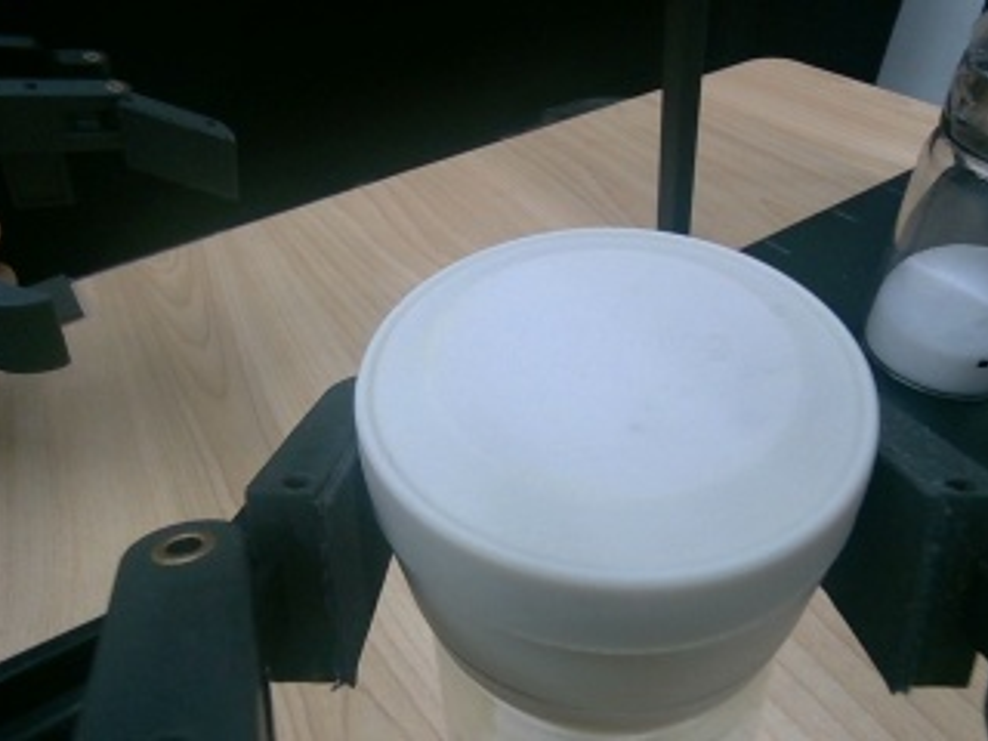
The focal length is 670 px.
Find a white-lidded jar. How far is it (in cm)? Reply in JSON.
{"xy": [619, 421], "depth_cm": 7.3}
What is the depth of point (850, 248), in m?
0.33
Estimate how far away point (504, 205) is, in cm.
40.5
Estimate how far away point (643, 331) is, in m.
0.08
